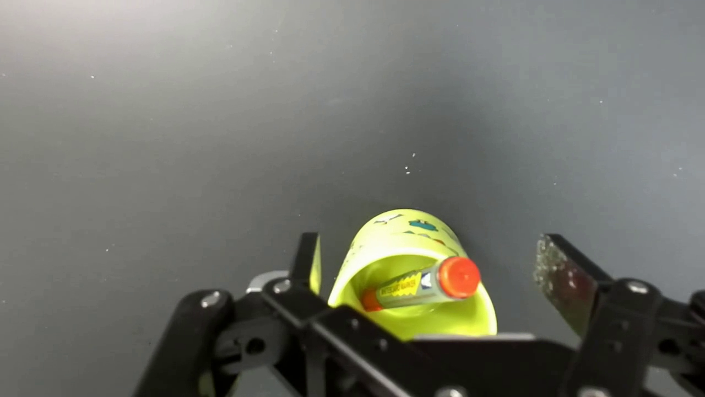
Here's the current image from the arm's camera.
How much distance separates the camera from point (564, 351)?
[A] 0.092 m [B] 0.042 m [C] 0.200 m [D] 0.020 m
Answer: A
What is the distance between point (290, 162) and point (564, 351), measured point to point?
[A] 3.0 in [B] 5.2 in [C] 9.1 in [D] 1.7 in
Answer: C
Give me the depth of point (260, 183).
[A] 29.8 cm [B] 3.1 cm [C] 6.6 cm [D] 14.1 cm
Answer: A
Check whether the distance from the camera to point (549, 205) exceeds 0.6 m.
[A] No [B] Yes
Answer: A
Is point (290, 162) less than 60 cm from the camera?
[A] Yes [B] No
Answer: A
